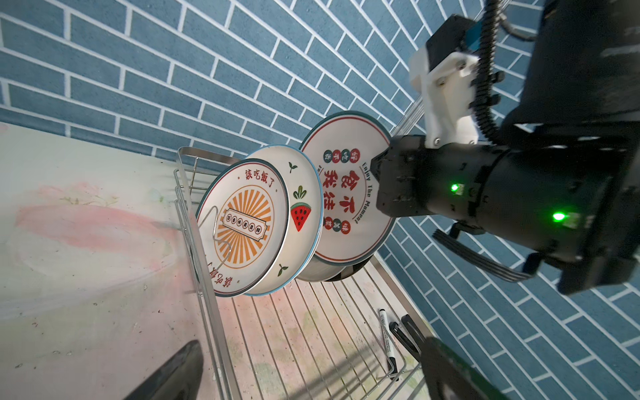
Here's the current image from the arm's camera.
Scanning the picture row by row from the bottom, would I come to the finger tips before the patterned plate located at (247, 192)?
yes

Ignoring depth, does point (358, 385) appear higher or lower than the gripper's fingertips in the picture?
lower

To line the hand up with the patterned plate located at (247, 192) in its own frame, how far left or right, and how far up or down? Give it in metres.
left by 0.09 metres; down by 0.03 metres

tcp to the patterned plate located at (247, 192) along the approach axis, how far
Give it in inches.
10 inches

